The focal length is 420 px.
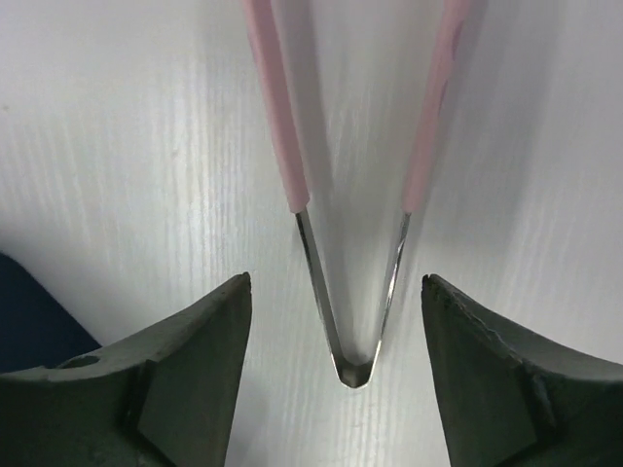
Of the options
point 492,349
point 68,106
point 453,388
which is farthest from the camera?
point 68,106

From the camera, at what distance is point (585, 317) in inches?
6.59

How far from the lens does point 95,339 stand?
216mm

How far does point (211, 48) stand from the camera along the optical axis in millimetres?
154

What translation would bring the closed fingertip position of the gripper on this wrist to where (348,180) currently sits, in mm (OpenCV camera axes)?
(6, -38, 14)

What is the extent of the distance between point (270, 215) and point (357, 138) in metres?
0.048

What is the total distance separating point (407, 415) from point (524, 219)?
11.1 cm

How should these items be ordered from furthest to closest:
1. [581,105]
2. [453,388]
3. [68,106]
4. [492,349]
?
1. [68,106]
2. [581,105]
3. [453,388]
4. [492,349]

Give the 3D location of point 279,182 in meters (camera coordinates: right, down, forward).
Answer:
(-0.012, -0.020, 0.168)

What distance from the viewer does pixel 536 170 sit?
150 mm

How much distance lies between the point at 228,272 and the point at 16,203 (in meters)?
0.099

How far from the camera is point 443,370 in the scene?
11.6 centimetres

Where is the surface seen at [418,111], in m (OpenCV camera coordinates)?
(0.039, -0.044, 0.149)

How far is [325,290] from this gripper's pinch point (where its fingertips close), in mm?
35

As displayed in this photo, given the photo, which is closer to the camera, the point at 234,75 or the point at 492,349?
the point at 492,349

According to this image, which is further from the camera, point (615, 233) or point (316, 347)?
point (316, 347)

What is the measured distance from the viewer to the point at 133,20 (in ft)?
0.508

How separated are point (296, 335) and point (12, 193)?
5.50 inches

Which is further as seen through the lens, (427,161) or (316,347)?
(316,347)

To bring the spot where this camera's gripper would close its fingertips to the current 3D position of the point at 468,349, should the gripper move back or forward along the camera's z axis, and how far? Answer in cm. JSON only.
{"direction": "back", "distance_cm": 5.6}

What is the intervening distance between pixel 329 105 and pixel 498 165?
66 mm

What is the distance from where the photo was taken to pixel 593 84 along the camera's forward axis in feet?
0.446

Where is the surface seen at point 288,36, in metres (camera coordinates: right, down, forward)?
(-0.008, -0.069, 0.148)

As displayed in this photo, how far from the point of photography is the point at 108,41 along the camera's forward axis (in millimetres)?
159

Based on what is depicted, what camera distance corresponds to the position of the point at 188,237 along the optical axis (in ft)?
0.607

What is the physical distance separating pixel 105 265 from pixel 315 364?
0.107m

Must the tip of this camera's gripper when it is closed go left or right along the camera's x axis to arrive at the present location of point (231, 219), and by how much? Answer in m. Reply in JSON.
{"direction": "left", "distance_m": 0.042}
